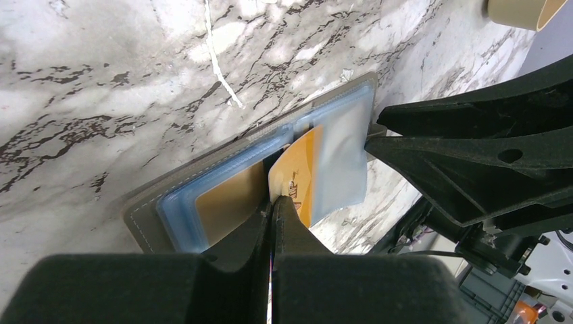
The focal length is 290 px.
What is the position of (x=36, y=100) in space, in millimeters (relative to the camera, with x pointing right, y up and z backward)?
(-66, 17, -76)

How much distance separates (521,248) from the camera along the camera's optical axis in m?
0.379

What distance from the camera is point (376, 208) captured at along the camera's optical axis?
32.1cm

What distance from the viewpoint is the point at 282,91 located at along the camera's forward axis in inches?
5.37

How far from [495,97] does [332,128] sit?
0.301 feet

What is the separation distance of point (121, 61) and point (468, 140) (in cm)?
16.2

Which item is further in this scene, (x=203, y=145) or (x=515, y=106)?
(x=515, y=106)

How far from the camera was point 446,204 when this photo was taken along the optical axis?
0.189m

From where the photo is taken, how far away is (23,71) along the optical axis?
72mm

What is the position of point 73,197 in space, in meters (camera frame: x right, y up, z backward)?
(-0.070, -0.010, -0.094)

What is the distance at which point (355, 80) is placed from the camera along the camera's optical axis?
17.4 centimetres

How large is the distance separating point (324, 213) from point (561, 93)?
148 millimetres

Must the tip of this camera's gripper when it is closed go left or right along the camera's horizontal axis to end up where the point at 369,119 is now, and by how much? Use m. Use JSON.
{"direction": "right", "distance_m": 0.062}

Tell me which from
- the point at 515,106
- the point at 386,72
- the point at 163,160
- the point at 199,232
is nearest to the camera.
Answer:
the point at 163,160

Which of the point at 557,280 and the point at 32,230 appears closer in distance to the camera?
the point at 32,230

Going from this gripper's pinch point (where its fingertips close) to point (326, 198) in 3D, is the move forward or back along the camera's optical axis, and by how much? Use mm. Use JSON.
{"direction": "forward", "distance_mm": 58}

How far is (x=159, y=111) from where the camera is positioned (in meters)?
0.100

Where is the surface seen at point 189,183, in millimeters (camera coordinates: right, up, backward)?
(-41, -7, -119)

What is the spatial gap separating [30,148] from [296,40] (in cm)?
10.2

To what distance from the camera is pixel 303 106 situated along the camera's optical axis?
0.499ft

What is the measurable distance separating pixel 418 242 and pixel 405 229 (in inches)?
5.32

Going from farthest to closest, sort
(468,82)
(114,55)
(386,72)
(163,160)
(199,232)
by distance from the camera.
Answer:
1. (468,82)
2. (386,72)
3. (199,232)
4. (163,160)
5. (114,55)

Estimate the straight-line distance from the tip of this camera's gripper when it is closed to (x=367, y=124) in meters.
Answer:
0.091

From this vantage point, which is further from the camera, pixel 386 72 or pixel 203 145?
pixel 386 72

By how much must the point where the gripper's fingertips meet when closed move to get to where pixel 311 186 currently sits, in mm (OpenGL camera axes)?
(21, 5, -35)

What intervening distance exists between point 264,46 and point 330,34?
4.0cm

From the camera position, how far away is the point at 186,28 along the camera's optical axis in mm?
94
